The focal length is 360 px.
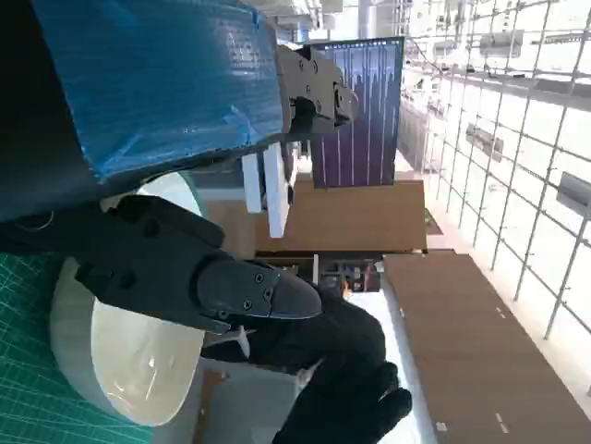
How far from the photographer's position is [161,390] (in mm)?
394

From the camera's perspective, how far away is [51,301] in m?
0.272

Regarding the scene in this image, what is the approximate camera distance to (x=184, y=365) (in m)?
0.424

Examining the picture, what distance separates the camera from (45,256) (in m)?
0.268

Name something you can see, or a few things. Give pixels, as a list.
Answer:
- plate (120, 361)

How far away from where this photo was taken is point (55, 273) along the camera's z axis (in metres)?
0.277

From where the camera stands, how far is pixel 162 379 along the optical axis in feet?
1.328
